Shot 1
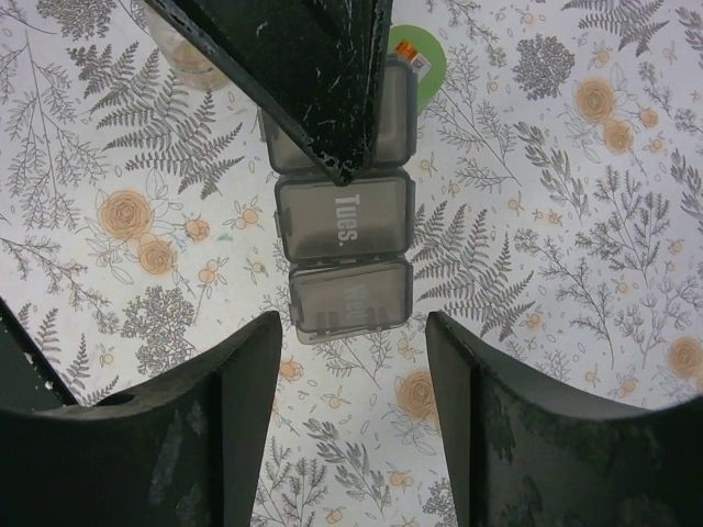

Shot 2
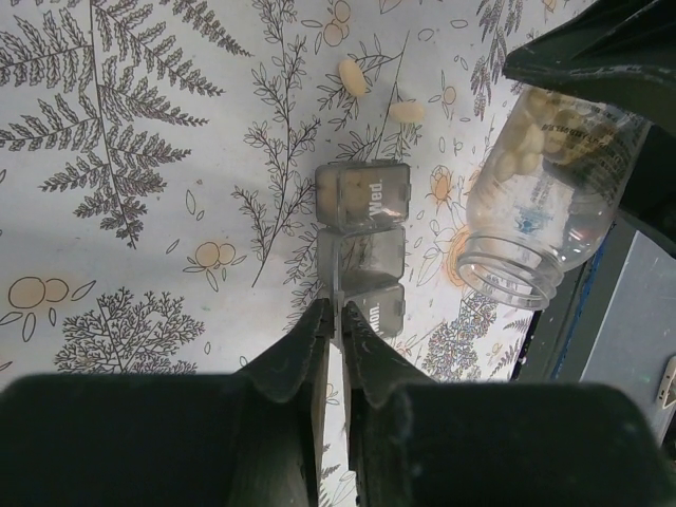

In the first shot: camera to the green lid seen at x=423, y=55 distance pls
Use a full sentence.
The distance between the lens and the green lid seen at x=423, y=55 is 267 millimetres.
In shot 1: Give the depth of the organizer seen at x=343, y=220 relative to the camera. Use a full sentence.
The camera is separated from the organizer seen at x=343, y=220 by 126 millimetres.
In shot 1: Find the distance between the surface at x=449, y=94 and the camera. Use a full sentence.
Measured from the camera, the surface at x=449, y=94 is 380 millimetres away.
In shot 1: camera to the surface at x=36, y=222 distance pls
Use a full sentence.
The camera sees the surface at x=36, y=222 at a depth of 336 millimetres.
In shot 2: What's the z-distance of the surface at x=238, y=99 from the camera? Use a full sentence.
By my estimate, the surface at x=238, y=99 is 157 millimetres from the camera.
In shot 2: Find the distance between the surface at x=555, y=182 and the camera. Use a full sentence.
The camera is separated from the surface at x=555, y=182 by 141 millimetres.
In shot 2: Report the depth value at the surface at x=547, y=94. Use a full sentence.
The surface at x=547, y=94 has a depth from the camera of 152 millimetres.
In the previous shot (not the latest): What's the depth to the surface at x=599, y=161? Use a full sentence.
The image puts the surface at x=599, y=161 at a depth of 400 millimetres.
